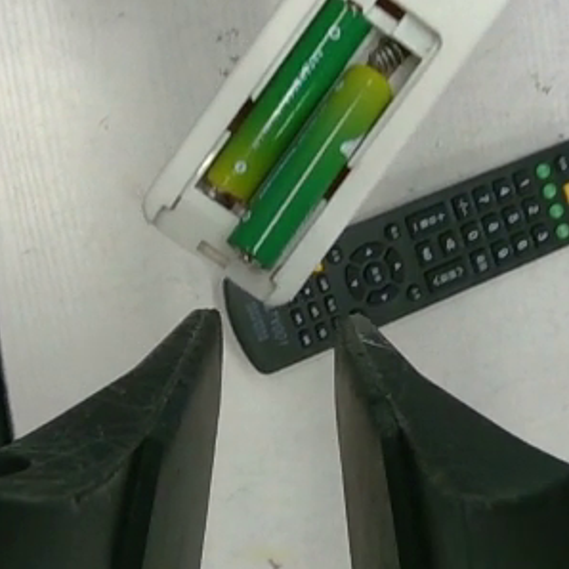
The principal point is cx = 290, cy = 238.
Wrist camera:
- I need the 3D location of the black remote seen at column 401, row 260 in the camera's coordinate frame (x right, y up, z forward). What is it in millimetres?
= (49, -10, 332)
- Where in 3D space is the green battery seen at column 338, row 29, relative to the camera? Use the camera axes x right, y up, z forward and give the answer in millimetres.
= (9, 39, 139)
